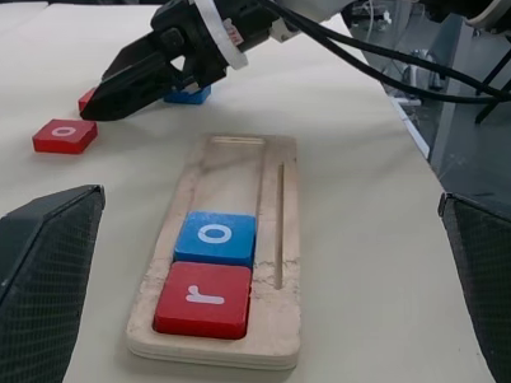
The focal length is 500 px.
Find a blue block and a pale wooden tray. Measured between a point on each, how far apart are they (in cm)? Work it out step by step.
Blue block: pixel (215, 238), depth: about 20.0 cm
Pale wooden tray: pixel (240, 174), depth: about 26.1 cm
Difference across the image: about 2.7 cm
Depth difference = 26.1 - 20.0 = 6.1 cm
Straight-line distance = sqrt(difference across the image^2 + depth difference^2) = sqrt(2.7^2 + 6.1^2) = 6.7 cm
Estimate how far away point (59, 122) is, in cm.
30.8
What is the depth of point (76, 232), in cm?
8.7
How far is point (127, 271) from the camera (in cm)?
20.0
